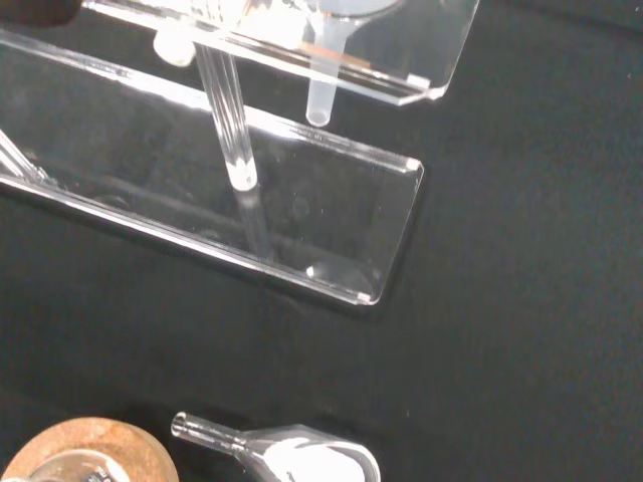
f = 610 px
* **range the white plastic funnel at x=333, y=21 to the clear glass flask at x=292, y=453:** 20.6 centimetres.
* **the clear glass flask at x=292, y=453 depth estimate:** 30.1 centimetres.
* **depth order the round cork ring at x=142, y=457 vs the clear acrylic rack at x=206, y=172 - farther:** The clear acrylic rack.
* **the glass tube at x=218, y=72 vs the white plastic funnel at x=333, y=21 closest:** The white plastic funnel.
